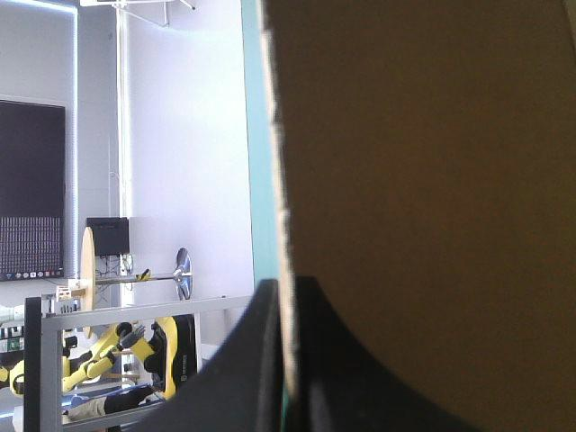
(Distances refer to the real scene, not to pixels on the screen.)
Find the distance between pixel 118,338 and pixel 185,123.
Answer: 1.738 meters
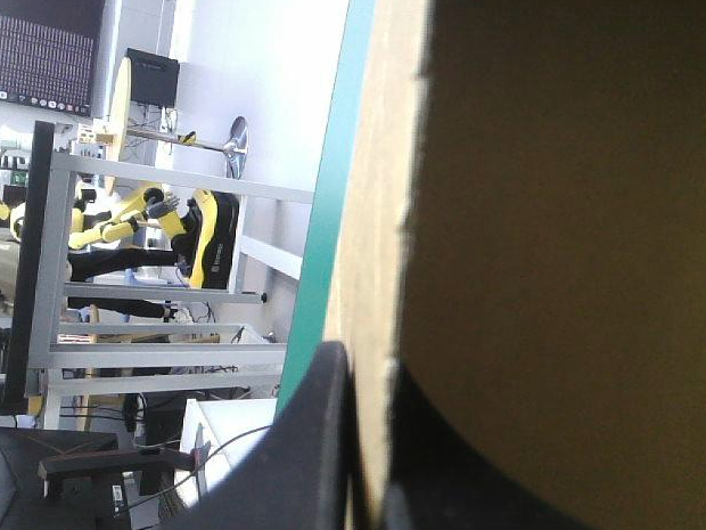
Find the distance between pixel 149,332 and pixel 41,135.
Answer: 1.639 meters
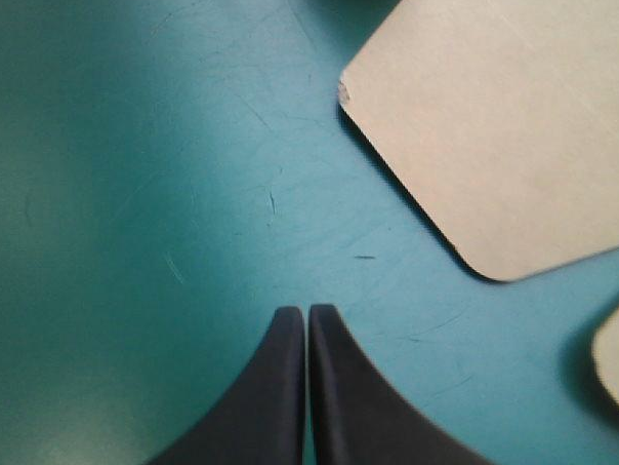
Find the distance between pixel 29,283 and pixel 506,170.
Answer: 0.206 meters
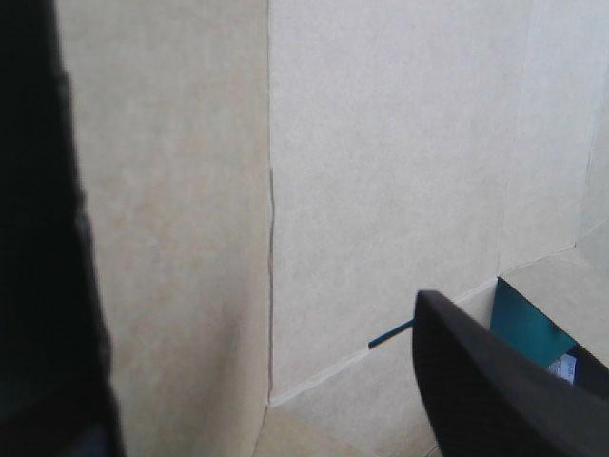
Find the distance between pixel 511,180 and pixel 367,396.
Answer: 0.153 meters
